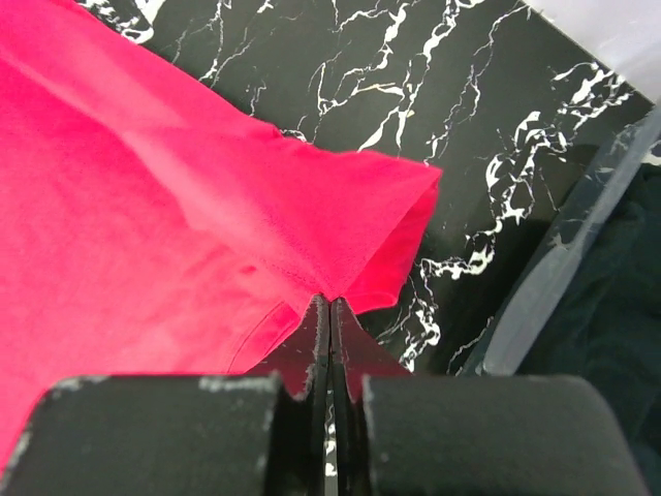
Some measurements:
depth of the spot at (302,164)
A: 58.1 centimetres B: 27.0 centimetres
B: 27.0 centimetres
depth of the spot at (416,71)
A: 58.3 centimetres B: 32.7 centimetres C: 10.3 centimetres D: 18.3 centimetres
B: 32.7 centimetres
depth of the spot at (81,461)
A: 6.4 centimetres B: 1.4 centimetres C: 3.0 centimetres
C: 3.0 centimetres
